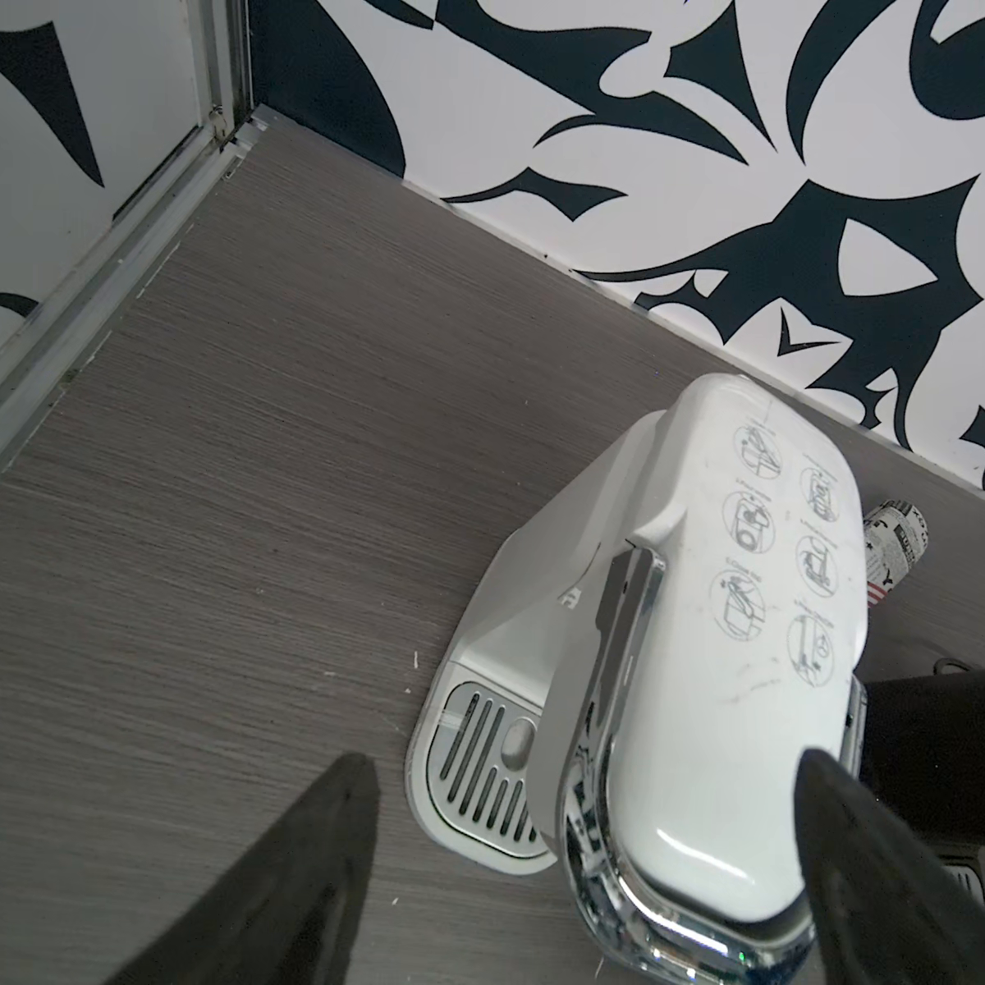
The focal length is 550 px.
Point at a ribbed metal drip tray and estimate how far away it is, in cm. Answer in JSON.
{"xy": [484, 736], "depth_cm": 33.6}
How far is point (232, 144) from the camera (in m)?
0.455
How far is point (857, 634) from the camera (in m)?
0.200
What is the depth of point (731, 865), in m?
0.152
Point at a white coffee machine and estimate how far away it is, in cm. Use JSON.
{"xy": [643, 679], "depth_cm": 16.5}
